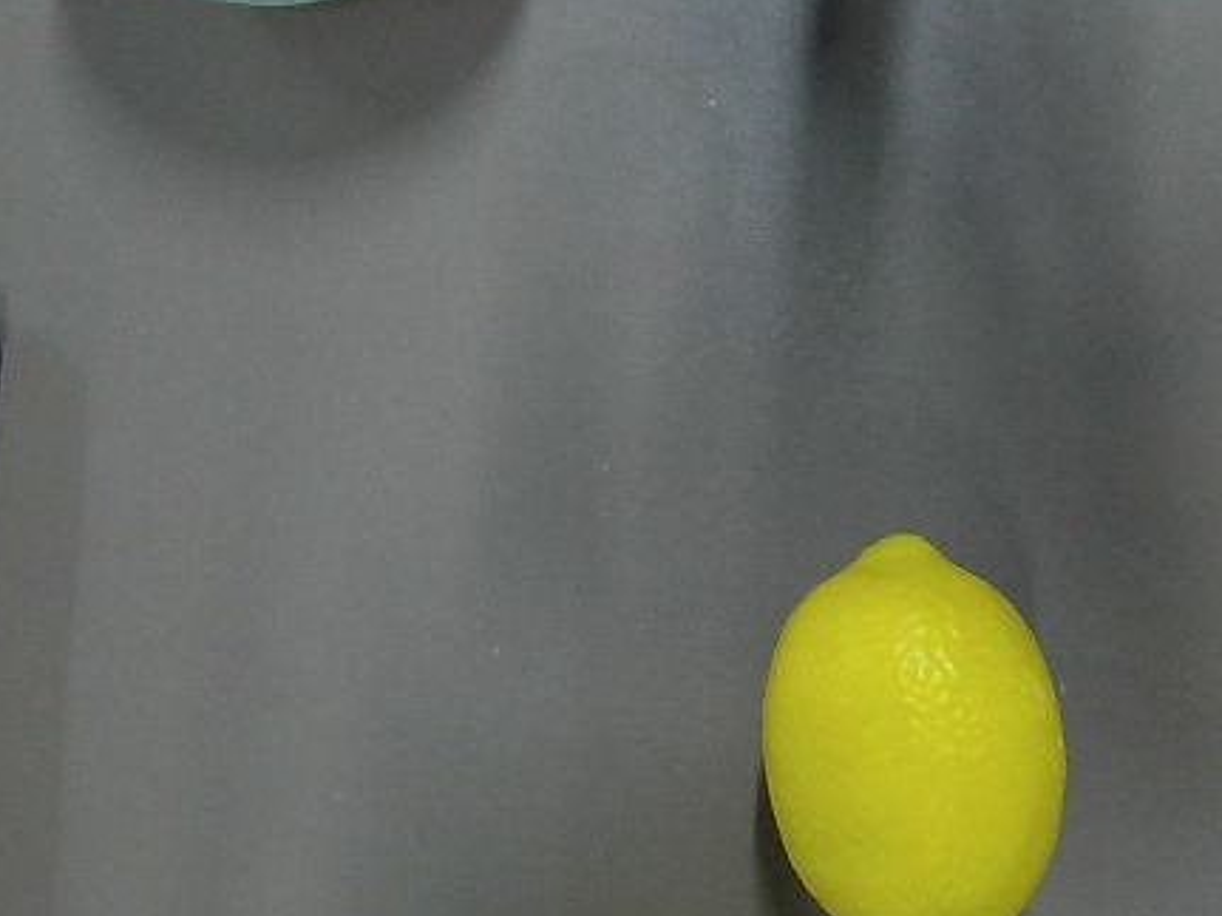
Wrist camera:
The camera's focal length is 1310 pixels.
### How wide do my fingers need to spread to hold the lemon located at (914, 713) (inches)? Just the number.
2.9

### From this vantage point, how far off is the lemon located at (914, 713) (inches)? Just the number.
10.3

